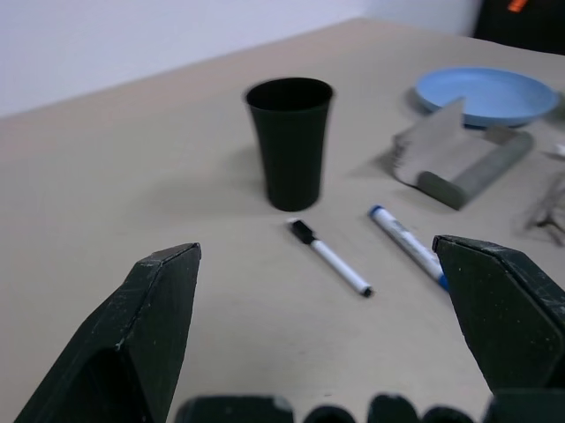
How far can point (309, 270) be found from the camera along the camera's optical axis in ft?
0.961

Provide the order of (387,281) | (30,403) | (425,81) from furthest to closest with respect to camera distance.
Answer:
(425,81), (387,281), (30,403)

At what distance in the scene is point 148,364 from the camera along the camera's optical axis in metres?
0.066

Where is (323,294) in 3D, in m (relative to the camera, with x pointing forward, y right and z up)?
(0.274, 0.031, -0.064)

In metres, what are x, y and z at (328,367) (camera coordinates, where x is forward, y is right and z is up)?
(0.231, 0.030, -0.102)

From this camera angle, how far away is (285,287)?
28.2 centimetres

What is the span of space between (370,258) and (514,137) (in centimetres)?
25.2

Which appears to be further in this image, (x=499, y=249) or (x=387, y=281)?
(x=387, y=281)

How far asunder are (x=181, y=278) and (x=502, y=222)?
331mm

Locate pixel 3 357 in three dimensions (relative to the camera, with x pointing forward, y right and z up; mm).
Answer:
(252, -207, -106)

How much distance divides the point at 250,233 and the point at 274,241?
26 mm

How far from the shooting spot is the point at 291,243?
31.8 centimetres

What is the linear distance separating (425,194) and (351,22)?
67.4cm

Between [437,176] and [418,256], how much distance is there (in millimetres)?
101

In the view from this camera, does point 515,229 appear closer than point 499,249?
No

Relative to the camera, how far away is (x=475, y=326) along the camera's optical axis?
0.084 meters

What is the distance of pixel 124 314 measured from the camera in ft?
0.210

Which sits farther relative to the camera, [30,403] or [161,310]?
[161,310]

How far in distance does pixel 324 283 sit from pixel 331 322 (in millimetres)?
36

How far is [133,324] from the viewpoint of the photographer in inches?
2.44

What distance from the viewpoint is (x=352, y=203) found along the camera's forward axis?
1.170 feet

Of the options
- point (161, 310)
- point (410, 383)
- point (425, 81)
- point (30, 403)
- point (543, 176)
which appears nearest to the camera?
point (30, 403)

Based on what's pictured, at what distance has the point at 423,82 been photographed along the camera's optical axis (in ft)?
1.790
